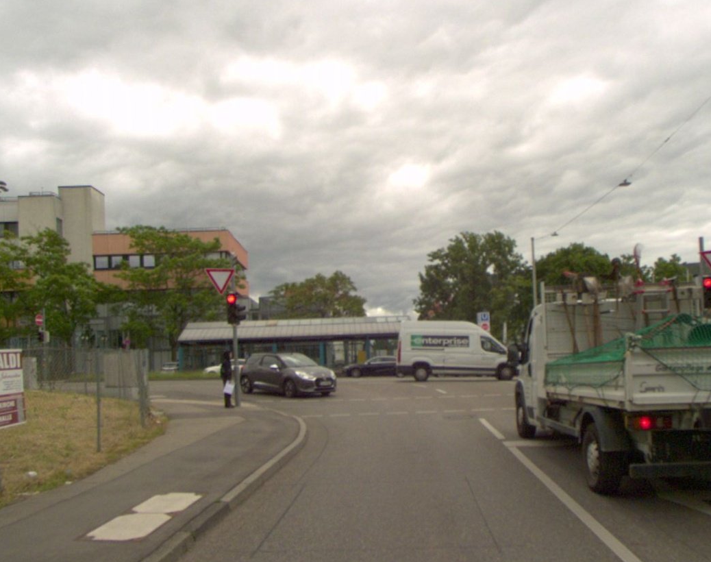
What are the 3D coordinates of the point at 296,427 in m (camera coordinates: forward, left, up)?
(12.88, 1.21, -3.11)

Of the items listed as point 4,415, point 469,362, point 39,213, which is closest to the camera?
point 4,415

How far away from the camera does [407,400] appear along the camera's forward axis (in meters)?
19.6

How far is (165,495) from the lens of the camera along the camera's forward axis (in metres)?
6.91

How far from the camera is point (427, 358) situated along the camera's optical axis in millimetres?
27407

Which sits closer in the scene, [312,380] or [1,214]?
[312,380]

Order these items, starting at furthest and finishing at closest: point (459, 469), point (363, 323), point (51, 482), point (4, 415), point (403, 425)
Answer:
point (363, 323)
point (403, 425)
point (459, 469)
point (51, 482)
point (4, 415)

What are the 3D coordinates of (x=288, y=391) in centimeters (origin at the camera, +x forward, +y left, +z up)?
(2025, 215, -371)

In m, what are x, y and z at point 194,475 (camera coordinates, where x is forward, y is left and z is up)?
(8.01, 2.10, -2.56)

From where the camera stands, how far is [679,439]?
16.7 feet

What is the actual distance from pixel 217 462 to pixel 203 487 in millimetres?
1675

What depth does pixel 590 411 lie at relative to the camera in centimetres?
599

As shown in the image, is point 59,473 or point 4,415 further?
point 59,473

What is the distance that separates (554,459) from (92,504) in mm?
6341

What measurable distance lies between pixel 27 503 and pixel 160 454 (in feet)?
9.97

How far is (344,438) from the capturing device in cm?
1172

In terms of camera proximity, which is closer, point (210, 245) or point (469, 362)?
point (469, 362)

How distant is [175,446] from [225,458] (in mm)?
1782

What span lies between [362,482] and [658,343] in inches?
162

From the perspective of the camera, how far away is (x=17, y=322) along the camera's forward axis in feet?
214

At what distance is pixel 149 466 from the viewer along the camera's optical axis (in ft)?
28.7

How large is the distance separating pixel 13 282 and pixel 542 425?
56.5 metres

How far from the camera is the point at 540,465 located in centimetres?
863
